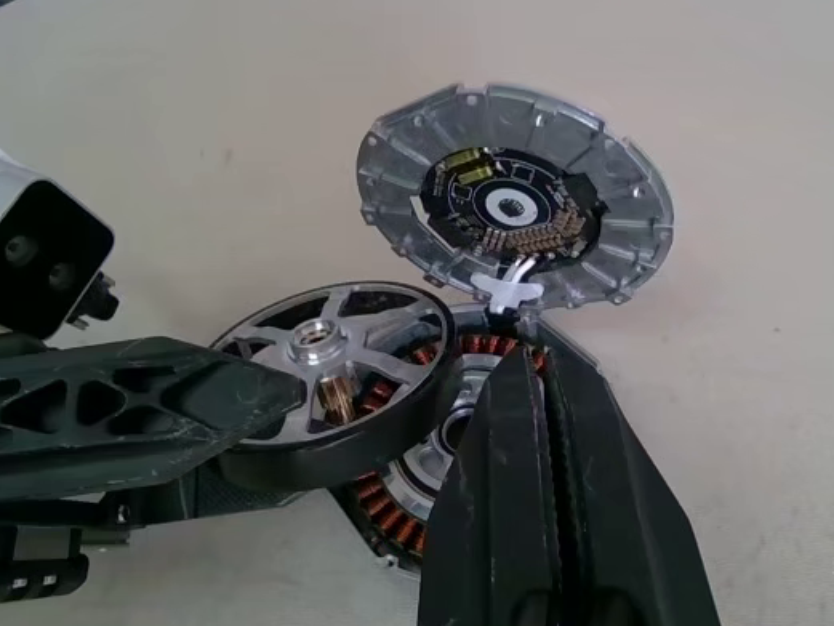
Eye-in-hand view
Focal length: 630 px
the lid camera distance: 0.164 m.
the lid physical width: 0.084 m.
